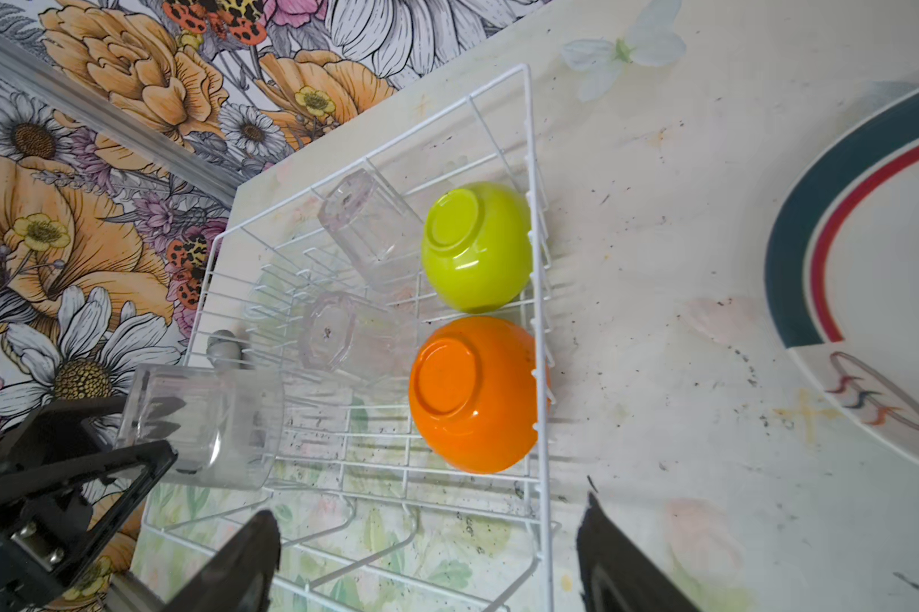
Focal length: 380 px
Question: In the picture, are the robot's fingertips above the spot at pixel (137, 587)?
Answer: Yep.

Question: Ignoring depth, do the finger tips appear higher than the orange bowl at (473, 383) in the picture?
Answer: Nope.

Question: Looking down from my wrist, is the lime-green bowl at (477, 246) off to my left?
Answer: nope

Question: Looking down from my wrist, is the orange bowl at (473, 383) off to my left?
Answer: nope

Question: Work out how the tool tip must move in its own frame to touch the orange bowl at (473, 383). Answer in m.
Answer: Go 0.034 meters right, 0.067 meters down and 0.146 meters forward.

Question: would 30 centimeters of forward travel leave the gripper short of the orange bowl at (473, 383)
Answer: nope

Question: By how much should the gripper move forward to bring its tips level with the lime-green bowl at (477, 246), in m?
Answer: 0.222 meters ahead.

